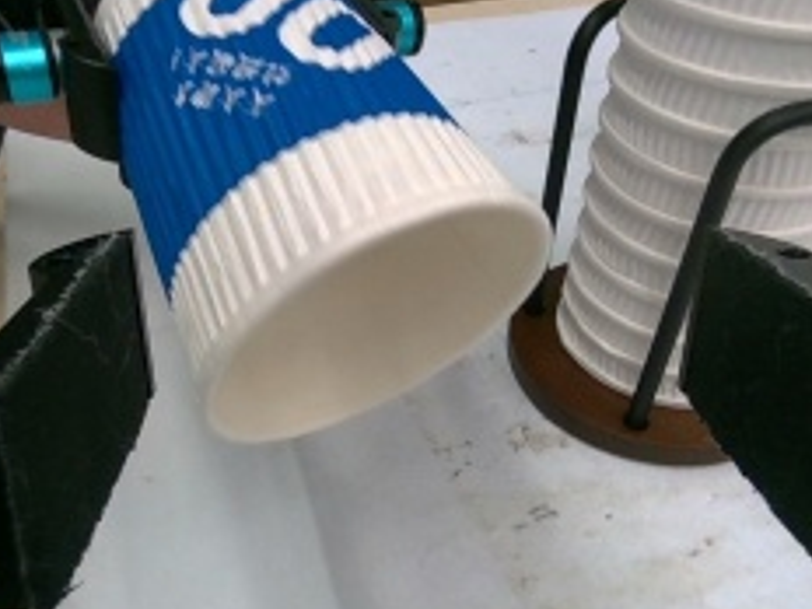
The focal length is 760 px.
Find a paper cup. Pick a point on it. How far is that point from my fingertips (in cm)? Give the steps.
Where the fingertips would meet: pixel (417, 361), depth ≈ 11.2 cm
Paper cup: pixel (348, 239), depth ≈ 11.2 cm
Forward = object depth - fingertip depth = 11.2 - 11.2 = 0.0 cm
Right of the fingertips ≈ -1.0 cm
Down from the fingertips ≈ -1.8 cm
Total distance = √(forward² + right² + down²) = √(0.0² + (-1.0)² + (-1.8)²) = 2.1 cm
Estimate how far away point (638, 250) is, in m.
0.234
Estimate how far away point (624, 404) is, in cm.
26.4
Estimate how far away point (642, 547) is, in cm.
23.4
